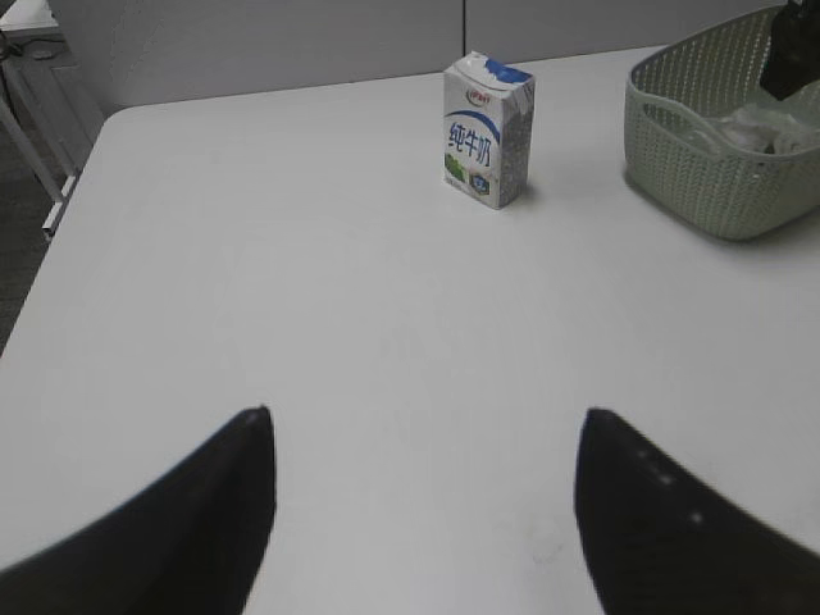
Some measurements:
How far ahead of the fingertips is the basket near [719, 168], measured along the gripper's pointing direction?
320 millimetres more.
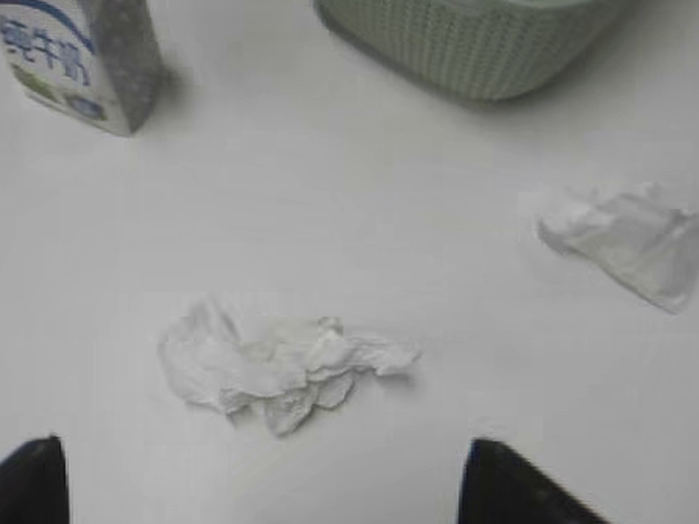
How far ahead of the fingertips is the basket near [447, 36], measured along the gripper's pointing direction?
227 millimetres more.
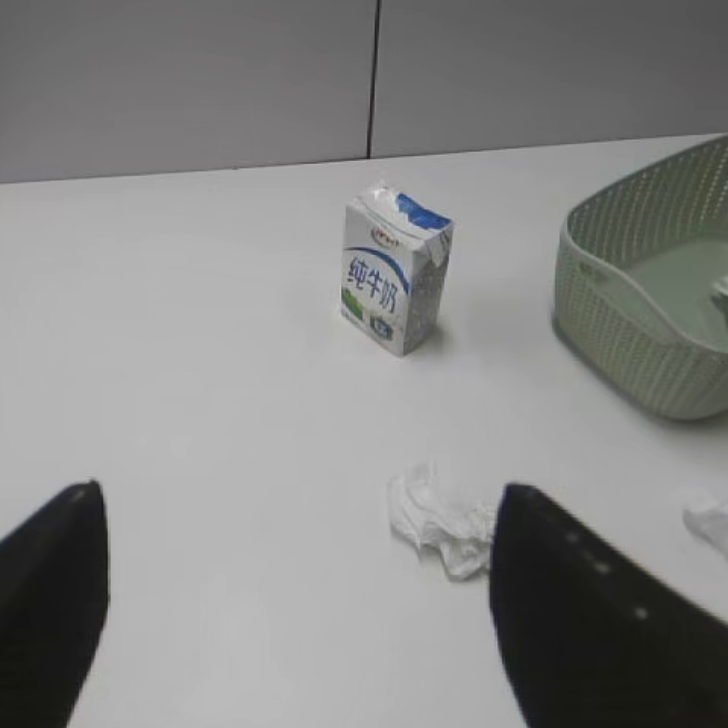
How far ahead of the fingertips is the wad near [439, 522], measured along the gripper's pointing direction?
236 millimetres more.
